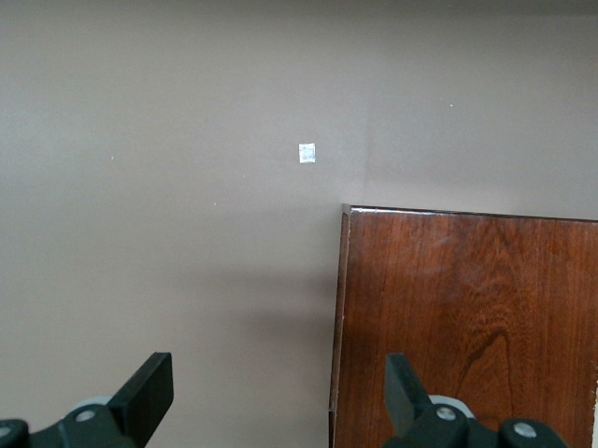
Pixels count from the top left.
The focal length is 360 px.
The surface at [561, 307] lies at roughly 35.1 cm from the camera.
Comparing how far the surface at [576, 234] and the surface at [303, 391] are from the camera, the farther is the surface at [303, 391].
Measured point to point, the surface at [576, 234] and the surface at [303, 391] are 43.9 cm apart.
The surface at [555, 120] sits 53.7 cm from the camera.
The scene depth at the surface at [299, 279] is 57.4 cm.
From where the picture was taken, the surface at [296, 203] is about 56.6 cm away.
Taking depth into account, the surface at [296, 203] and the surface at [555, 120] are 40.7 cm apart.
